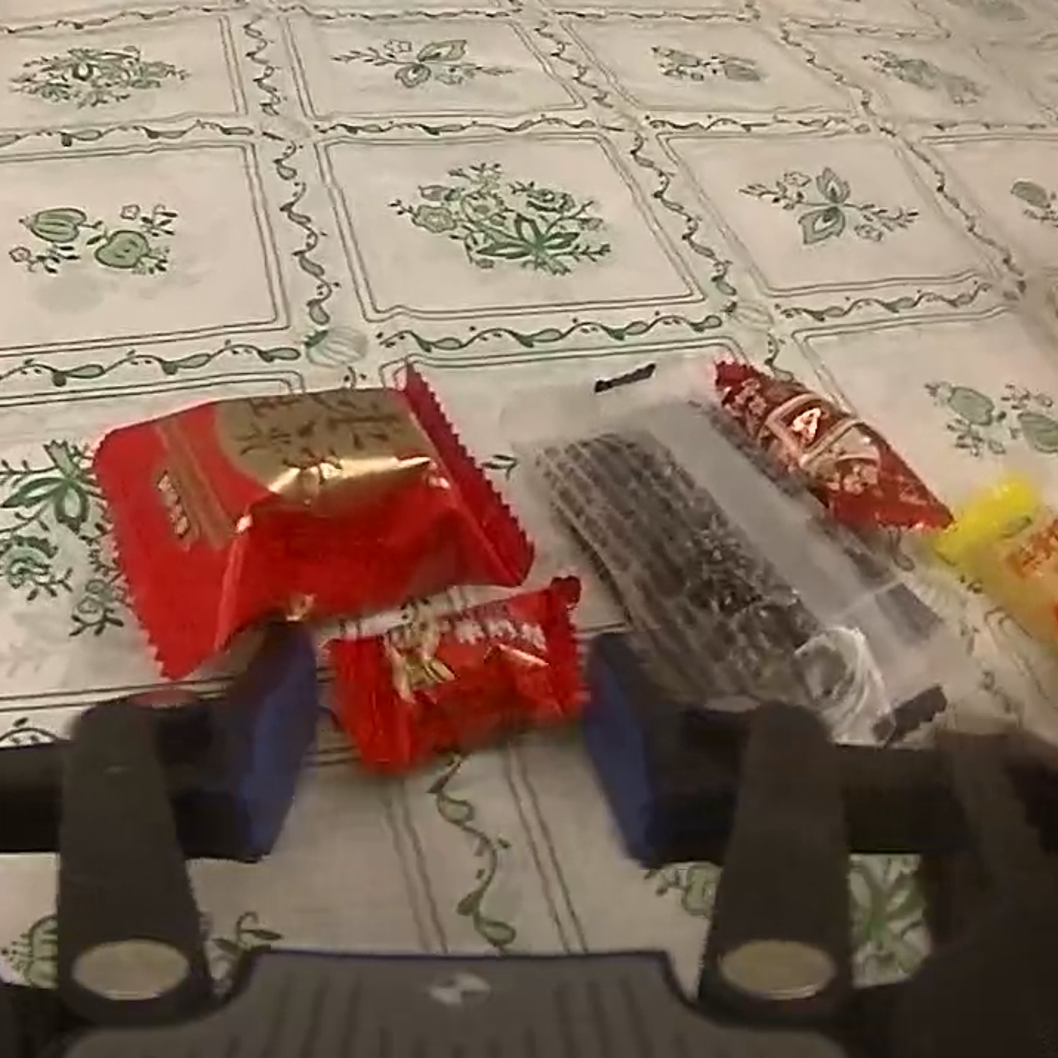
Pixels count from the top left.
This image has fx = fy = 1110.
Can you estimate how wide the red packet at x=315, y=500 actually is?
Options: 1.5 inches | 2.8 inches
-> 1.5 inches
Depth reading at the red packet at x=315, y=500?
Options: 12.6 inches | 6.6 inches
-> 6.6 inches
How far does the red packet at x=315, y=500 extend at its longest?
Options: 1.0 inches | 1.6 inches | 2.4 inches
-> 2.4 inches
